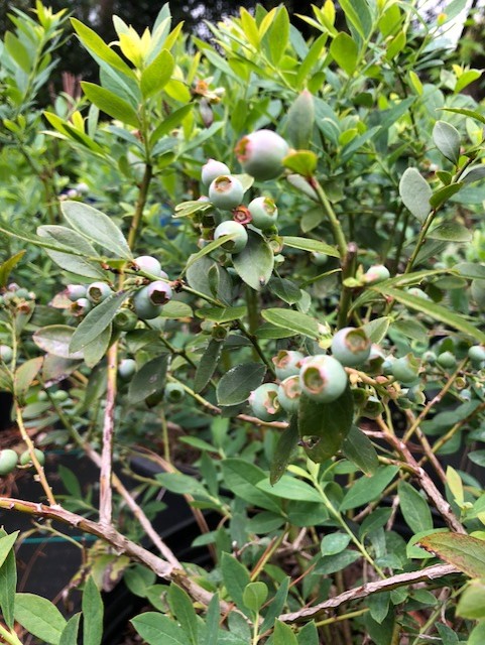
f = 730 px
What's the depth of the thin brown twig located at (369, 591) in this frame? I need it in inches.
9.3 inches
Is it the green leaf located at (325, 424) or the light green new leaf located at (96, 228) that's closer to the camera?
The green leaf
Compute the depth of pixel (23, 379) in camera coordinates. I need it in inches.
12.2 inches
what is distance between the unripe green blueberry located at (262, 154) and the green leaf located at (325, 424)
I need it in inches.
2.8 inches
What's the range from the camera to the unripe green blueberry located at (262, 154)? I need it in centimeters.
16.9 centimeters
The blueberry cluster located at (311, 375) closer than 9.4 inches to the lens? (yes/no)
Yes
